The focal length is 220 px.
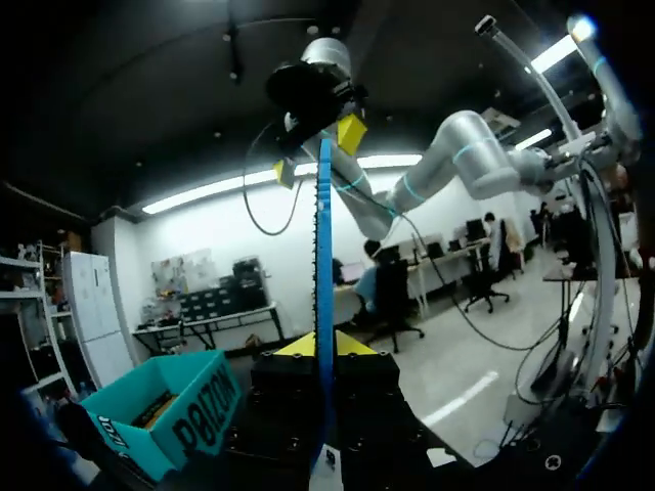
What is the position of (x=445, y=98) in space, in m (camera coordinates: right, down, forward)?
(1.971, -2.556, 2.550)

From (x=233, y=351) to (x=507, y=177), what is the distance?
355.6 centimetres

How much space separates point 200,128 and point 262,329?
122.23 inches

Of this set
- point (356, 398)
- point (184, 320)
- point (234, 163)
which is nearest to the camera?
point (356, 398)

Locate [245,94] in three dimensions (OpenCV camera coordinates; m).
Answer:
(-1.019, -1.923, 1.999)

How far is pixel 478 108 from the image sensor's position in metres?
2.320

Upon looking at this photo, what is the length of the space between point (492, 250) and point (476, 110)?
231.3 centimetres

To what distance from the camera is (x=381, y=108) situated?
2.900 m

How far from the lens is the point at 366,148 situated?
3.255 metres

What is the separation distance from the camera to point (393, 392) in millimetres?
67

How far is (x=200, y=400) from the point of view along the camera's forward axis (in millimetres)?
299

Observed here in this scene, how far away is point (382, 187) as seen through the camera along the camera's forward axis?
11.619ft

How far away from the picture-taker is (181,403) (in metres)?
0.239

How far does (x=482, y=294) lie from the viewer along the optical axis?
91.61 inches

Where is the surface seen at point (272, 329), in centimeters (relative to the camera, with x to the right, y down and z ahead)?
(-83.2, 118.5, 303.0)

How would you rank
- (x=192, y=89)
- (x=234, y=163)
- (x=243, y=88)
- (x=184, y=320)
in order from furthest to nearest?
(x=234, y=163) > (x=184, y=320) > (x=243, y=88) > (x=192, y=89)

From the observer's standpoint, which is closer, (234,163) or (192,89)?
(192,89)

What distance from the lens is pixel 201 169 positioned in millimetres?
2743

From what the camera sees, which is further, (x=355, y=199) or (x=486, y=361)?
(x=486, y=361)

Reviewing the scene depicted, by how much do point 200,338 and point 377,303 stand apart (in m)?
2.513

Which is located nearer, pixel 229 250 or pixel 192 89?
pixel 192 89

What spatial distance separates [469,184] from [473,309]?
278.1 cm

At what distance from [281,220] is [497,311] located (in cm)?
326.2
